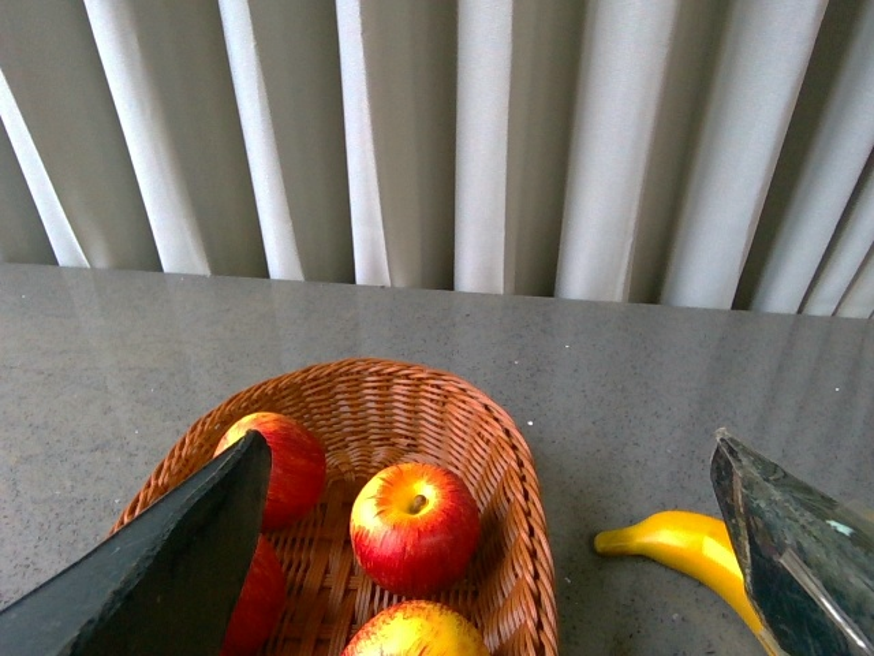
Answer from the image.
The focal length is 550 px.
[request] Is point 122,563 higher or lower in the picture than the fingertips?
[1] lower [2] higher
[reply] [1] lower
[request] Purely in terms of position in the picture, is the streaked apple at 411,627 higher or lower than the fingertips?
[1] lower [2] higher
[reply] [1] lower
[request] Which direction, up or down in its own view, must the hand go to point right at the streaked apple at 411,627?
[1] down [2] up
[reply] [1] down
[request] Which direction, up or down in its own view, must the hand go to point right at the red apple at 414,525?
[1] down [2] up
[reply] [1] down
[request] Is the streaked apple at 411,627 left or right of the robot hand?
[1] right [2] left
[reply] [2] left
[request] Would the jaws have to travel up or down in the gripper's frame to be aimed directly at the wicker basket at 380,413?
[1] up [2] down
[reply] [2] down
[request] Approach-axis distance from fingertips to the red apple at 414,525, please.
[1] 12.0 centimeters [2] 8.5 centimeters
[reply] [1] 12.0 centimeters
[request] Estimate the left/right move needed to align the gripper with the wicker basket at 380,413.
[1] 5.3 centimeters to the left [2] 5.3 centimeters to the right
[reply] [1] 5.3 centimeters to the left
